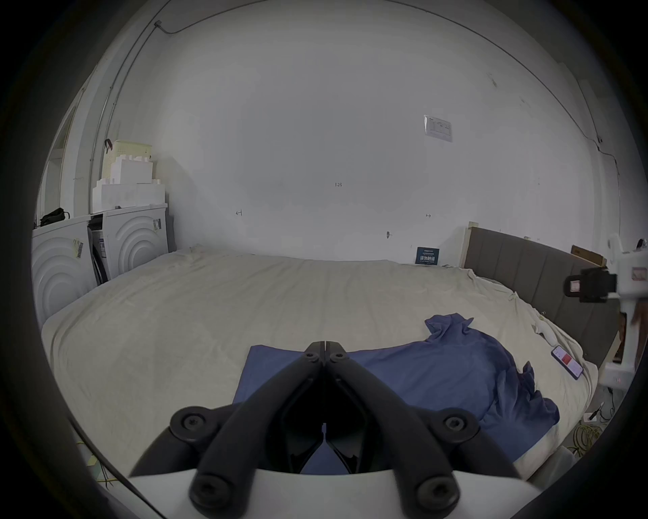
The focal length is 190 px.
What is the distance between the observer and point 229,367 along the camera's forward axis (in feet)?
1.052

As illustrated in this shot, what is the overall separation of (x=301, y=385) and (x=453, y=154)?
58.98 inches

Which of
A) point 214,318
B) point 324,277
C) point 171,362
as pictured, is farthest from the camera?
point 324,277

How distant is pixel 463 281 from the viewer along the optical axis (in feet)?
2.707

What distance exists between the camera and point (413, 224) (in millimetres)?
1142

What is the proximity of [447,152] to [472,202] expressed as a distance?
0.396 metres

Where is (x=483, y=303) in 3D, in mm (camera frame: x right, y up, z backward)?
(659, -178, -601)

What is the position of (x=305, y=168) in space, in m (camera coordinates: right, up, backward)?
(-0.115, 0.560, -1.080)

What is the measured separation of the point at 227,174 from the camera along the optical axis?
3.598ft

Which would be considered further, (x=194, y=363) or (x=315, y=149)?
(x=315, y=149)

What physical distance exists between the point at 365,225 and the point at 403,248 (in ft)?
0.979

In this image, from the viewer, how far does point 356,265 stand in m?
1.070

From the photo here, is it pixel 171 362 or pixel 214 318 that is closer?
pixel 171 362

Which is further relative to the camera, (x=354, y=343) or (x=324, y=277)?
(x=324, y=277)

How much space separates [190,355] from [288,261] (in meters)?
0.765

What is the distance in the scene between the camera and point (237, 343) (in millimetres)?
390

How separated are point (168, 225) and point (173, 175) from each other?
0.401m

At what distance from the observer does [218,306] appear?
529 mm

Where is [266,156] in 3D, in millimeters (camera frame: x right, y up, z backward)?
(-367, 653, -1063)

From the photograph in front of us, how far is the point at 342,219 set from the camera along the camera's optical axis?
3.792 ft

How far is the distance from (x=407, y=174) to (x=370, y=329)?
100.7 centimetres

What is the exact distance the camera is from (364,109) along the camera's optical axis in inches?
37.40

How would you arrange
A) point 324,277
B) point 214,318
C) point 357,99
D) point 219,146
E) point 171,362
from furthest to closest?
point 219,146 → point 357,99 → point 324,277 → point 214,318 → point 171,362
